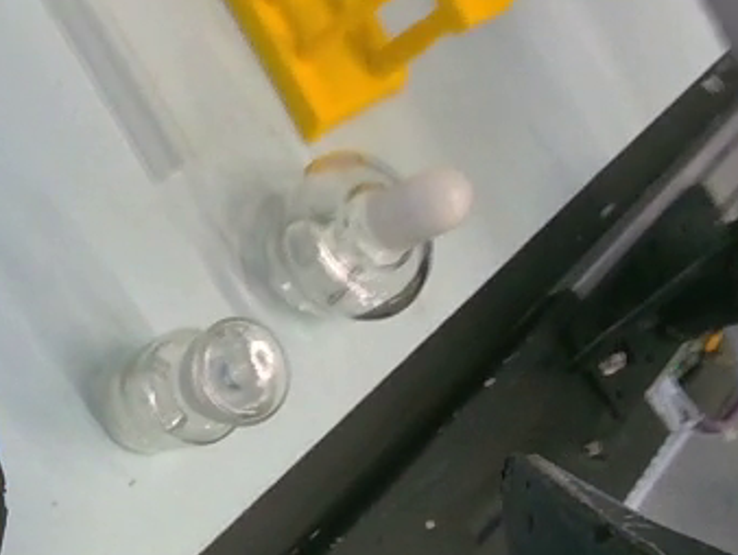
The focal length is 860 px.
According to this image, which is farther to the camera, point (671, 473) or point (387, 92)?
point (671, 473)

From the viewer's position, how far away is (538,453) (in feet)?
1.614

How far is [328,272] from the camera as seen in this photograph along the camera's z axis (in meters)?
0.373

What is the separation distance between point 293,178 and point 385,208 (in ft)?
0.288

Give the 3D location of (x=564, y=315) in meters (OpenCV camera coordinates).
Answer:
(0.117, 0.024, 0.536)

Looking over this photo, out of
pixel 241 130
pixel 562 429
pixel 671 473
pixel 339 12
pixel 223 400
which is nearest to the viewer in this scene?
pixel 223 400

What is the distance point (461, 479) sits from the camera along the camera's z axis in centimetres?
45.3

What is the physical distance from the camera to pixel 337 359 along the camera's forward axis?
0.428 meters

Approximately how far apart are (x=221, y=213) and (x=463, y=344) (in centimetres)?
16.3

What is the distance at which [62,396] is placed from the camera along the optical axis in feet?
1.104

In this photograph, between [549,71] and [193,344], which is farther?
[549,71]

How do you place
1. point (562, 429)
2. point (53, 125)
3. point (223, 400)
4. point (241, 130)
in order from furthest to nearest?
point (562, 429) → point (241, 130) → point (53, 125) → point (223, 400)

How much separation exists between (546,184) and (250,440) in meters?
0.272

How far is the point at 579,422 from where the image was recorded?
1.701 ft

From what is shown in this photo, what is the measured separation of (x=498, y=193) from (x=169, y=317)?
23.5 cm

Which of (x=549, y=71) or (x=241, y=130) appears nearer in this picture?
(x=241, y=130)

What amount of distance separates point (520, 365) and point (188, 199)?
218mm

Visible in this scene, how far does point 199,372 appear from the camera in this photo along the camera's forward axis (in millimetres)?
283

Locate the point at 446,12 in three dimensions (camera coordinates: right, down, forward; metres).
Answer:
(0.033, -0.119, 0.408)

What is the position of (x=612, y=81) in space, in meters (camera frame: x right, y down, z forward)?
(0.164, -0.132, 0.628)

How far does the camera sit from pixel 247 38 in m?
0.441

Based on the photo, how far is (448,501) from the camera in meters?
0.444

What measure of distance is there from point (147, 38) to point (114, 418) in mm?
185
